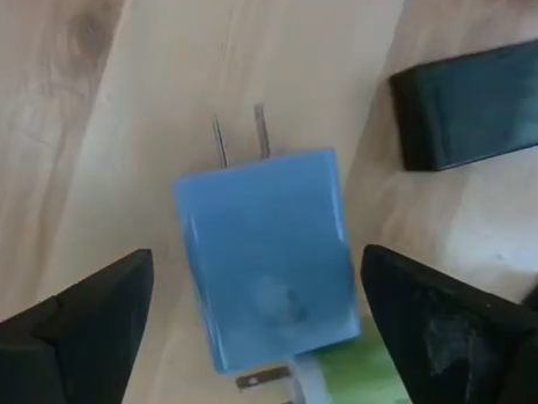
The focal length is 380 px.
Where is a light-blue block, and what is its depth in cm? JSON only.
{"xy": [266, 259], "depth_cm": 9.8}
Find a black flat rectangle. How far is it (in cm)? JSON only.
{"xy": [491, 97], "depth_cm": 11.6}
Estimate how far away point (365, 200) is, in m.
0.13
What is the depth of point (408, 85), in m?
0.12
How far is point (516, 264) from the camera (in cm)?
14.3
